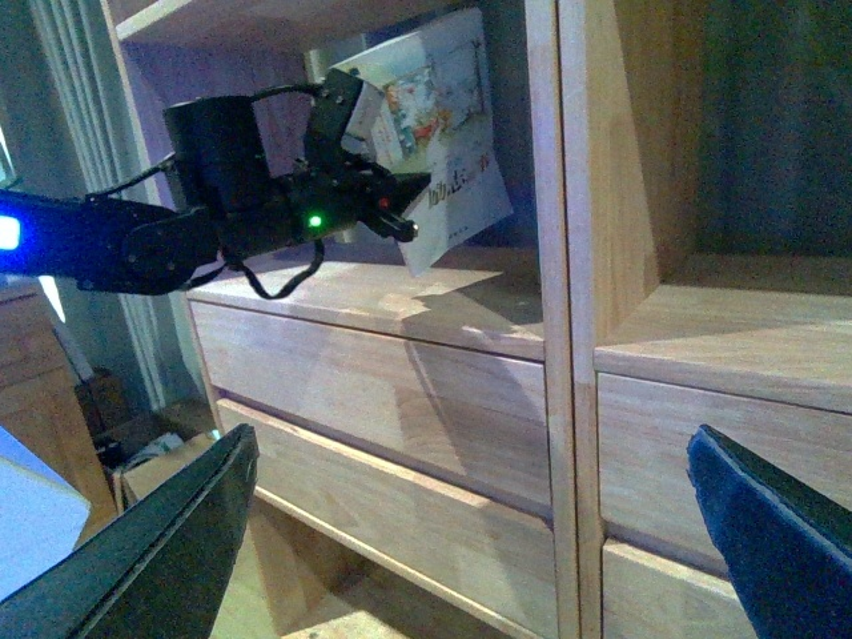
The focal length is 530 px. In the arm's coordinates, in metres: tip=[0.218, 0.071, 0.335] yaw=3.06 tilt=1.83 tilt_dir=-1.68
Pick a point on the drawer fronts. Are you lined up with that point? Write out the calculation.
Drawer fronts: at (385, 385)
Spot straight below the gripper: below the image
Gap right in the image: about -0.067 m
Gap up in the image: about 0.412 m
Image right, in the arm's axes = (cos(yaw), sin(yaw)) = (cos(3.06), sin(3.06)) = (-0.997, 0.082)
Image up, in the arm's axes = (-sin(yaw), cos(yaw)) = (-0.082, -0.997)
Move = gap right * image right + gap up * image up = -0.067 * (-0.997, 0.082) + 0.412 * (-0.082, -0.997) = (0.033, -0.416) m
Goal = tip + move = (0.218, 0.071) + (0.033, -0.416) = (0.251, -0.345) m
Distance to move = sqrt(0.033^2 + (-0.416)^2) = 0.417 m
Lined up (within 0.02 m)? 0.417 >= 0.02, so no
